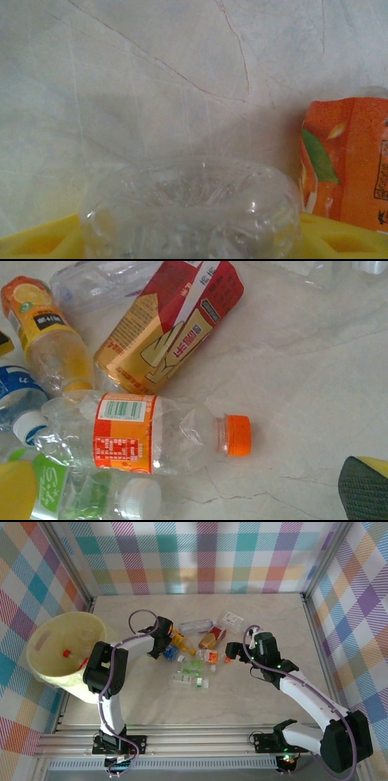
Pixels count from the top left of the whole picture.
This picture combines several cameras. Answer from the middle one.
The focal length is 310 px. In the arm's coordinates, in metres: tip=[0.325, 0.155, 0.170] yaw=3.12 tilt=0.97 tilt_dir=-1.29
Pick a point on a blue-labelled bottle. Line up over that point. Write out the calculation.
Blue-labelled bottle: at (4, 389)
Where the gripper would land: (275, 492)
Offset right in the picture ≈ -0.245 m
Offset up in the picture ≈ 0.099 m
Picture right, in the arm's axes = (cos(yaw), sin(yaw)) = (cos(3.12), sin(3.12)) = (-1.000, 0.022)
Picture up, in the arm's axes = (-sin(yaw), cos(yaw)) = (-0.022, -1.000)
Move = offset right * picture right + offset up * picture up = -0.245 * (-1.000, 0.022) + 0.099 * (-0.022, -1.000) = (0.243, -0.104) m
Goal = tip + move = (0.325, 0.155) + (0.243, -0.104) = (0.568, 0.051) m
Distance to move = sqrt(0.243^2 + (-0.104)^2) = 0.264 m
Already lined up (within 0.02 m)? 0.264 >= 0.02, so no
